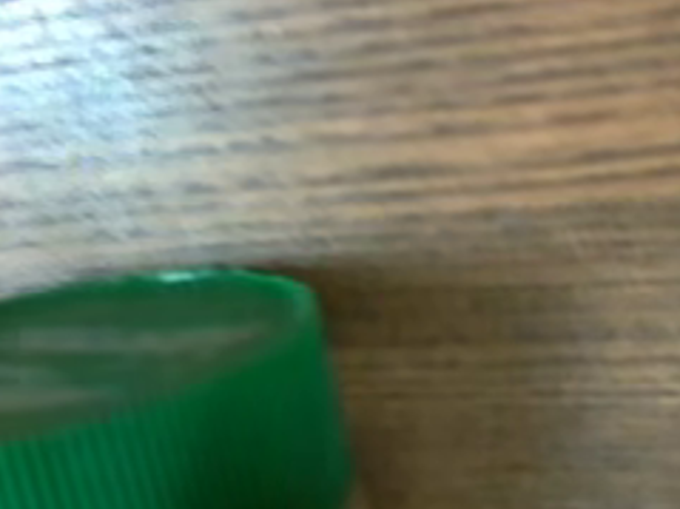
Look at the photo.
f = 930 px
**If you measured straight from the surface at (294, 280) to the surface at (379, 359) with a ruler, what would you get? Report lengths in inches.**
0.7in

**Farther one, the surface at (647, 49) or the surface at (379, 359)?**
the surface at (379, 359)

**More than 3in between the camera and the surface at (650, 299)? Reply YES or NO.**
YES

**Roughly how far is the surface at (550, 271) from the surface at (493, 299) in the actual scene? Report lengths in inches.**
0.4in

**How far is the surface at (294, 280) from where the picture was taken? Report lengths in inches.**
5.3in

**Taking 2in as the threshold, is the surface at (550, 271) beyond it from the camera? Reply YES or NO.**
YES

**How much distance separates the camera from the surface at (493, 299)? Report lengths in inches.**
5.0in

